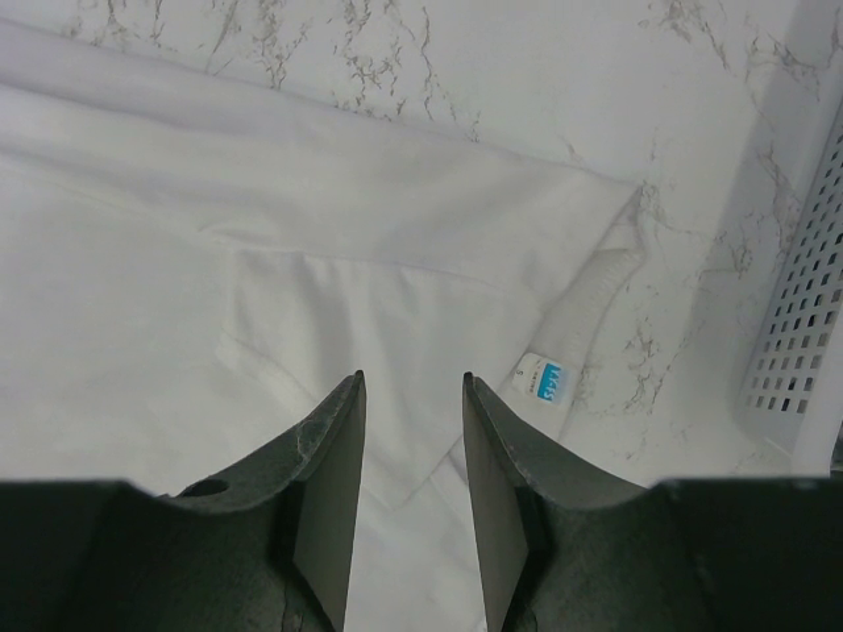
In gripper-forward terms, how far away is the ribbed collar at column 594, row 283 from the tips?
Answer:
13.1 cm
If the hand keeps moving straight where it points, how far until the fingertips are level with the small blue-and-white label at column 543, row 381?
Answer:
8.5 cm
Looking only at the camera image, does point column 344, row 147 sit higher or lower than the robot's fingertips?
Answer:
higher
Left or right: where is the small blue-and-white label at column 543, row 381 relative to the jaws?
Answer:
right
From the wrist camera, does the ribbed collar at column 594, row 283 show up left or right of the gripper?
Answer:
right
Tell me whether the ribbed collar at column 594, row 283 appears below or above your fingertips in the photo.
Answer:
above
